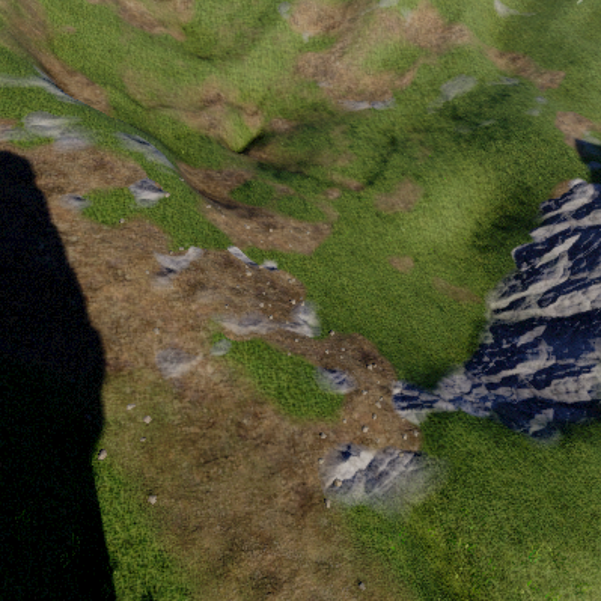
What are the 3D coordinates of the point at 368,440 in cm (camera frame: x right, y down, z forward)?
(273, 555, 2042)

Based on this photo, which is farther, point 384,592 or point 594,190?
point 594,190

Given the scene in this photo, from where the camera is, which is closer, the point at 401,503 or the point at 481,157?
the point at 401,503

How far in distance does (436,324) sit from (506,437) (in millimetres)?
8742

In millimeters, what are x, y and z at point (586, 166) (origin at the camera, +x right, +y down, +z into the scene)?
(21417, -10195, 35510)

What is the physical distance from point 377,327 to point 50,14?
32.1m

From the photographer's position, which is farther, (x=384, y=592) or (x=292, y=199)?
(x=292, y=199)

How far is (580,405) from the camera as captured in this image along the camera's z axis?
81.6ft

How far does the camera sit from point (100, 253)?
2115 cm

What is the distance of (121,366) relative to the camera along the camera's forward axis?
18552 millimetres

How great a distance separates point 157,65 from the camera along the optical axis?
3678 centimetres

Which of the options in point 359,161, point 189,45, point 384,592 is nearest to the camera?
point 384,592

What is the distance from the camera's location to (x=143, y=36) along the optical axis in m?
37.4

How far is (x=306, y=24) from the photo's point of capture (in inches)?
1703

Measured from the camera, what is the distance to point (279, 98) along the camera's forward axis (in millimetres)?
41456

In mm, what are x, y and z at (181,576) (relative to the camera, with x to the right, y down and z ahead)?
(-3520, 7976, 15144)

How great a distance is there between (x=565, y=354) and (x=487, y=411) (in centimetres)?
773

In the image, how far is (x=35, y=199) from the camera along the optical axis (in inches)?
852

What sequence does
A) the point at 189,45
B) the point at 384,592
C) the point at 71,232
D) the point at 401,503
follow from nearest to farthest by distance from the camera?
the point at 384,592 < the point at 401,503 < the point at 71,232 < the point at 189,45

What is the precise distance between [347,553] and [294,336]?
906cm

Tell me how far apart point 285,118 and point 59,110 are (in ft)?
65.6

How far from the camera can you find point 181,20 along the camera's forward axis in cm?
4142

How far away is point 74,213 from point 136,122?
519 inches
